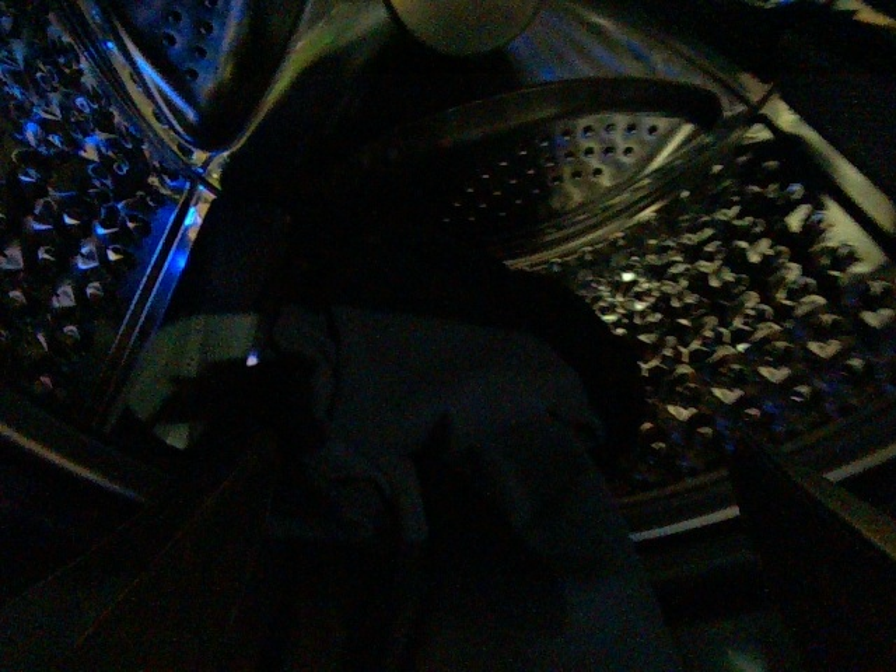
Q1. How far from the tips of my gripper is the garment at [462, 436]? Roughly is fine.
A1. Approximately 6 in

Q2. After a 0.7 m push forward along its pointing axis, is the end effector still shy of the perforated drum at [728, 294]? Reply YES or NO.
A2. NO

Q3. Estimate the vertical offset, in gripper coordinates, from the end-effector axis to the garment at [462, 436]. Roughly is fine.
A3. 4 in down

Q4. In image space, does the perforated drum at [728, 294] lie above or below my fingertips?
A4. Above

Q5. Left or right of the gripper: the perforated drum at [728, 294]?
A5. Right

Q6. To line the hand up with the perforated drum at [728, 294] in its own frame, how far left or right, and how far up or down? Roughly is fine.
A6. 8 in right, 4 in down

